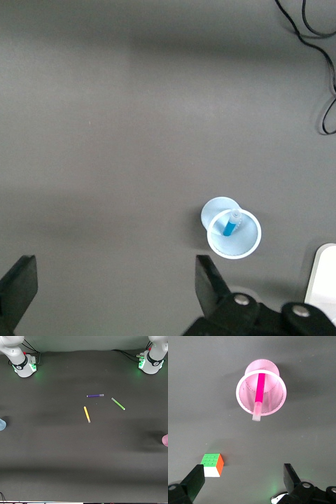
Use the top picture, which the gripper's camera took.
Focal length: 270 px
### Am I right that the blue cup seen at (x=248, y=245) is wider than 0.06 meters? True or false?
True.

